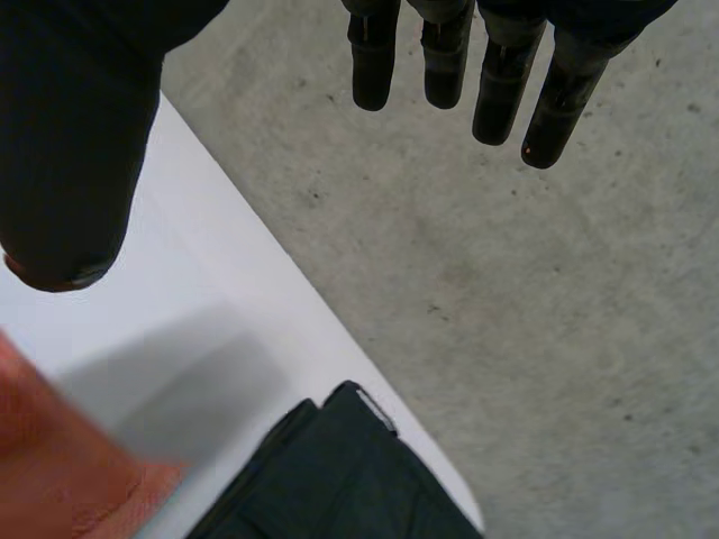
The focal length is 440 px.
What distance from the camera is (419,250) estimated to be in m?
0.533

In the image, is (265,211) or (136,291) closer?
(136,291)

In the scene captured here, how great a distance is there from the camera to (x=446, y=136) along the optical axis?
1.650 ft

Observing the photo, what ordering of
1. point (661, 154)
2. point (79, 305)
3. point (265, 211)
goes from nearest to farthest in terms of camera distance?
point (79, 305)
point (661, 154)
point (265, 211)

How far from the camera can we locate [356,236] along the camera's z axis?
551 millimetres

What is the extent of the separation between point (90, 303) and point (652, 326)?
535mm

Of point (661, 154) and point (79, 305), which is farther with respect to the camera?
point (661, 154)

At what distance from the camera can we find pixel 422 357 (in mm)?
555

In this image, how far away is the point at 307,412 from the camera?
0.922ft

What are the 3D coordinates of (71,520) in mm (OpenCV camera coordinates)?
(-128, 115, 198)

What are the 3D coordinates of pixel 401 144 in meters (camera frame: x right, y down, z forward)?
(0.054, -0.142, 0.517)

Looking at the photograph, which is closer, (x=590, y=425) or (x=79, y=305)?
(x=79, y=305)

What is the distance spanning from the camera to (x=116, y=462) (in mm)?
228

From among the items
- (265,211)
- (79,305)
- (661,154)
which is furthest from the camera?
(265,211)

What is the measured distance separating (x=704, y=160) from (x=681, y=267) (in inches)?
4.39

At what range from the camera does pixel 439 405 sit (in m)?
0.560

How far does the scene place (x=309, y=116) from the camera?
540 mm

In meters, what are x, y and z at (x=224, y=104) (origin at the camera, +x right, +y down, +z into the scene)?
(-0.169, -0.207, 0.566)

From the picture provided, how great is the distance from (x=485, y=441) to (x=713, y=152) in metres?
0.404

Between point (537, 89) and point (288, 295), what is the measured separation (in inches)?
13.85

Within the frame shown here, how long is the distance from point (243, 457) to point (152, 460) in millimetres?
68

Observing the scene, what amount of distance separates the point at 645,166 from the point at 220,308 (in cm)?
44.8

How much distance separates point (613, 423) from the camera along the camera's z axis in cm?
50.9
